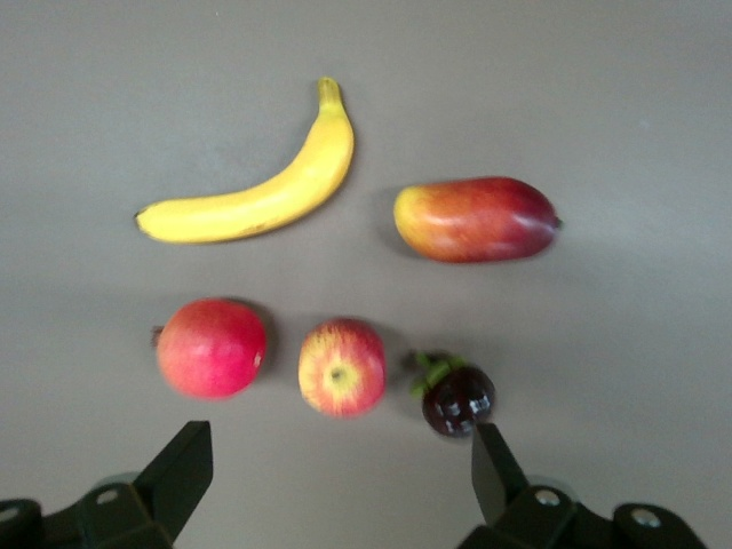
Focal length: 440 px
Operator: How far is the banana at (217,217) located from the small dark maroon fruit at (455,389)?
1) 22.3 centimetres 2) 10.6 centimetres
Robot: 1) 22.3 centimetres
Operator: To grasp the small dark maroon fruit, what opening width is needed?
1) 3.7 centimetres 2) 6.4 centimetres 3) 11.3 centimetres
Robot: 2) 6.4 centimetres
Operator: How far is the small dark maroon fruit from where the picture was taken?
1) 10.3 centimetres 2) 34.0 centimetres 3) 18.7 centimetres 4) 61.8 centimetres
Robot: 2) 34.0 centimetres
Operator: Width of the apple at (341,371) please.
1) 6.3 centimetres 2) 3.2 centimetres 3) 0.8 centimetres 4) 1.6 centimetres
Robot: 1) 6.3 centimetres
